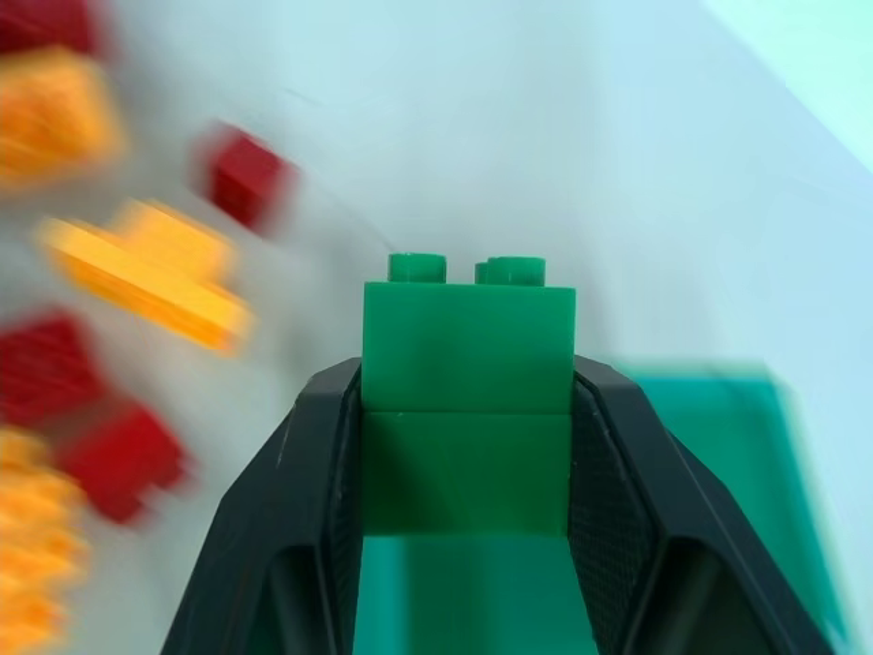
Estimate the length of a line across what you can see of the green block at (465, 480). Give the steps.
Actual size: about 1.8 cm
Endpoints: (465, 532), (466, 413)
Apparent size = sqrt((466 - 465)^2 + (532 - 413)^2) = 119 px
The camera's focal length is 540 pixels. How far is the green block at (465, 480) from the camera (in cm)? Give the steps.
Distance = focal length * actual size / apparent size = 540 * 1.8 / 119 = 8.2 cm
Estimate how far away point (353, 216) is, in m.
0.22
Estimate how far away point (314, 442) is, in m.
0.07
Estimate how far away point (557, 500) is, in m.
0.08
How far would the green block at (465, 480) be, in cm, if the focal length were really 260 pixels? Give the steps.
Distance = focal length * actual size / apparent size = 260 * 1.8 / 119 = 3.9 cm
